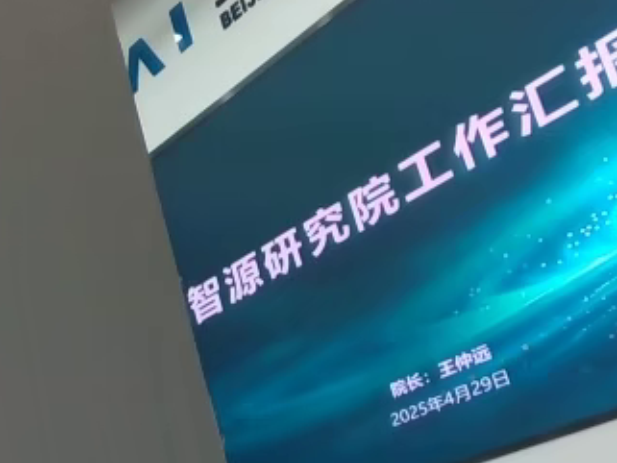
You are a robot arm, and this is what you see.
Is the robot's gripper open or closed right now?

I can't tell, because no gripper fingers or jaws can be clearly seen in this photo.

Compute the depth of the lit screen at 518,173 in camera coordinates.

523 cm

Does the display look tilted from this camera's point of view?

Yes, the display appears slanted in the picture.

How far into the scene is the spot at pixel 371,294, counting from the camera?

581 cm

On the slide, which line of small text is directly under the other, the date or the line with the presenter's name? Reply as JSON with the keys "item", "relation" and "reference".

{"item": "date", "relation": "under", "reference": "line with the presenter's name"}

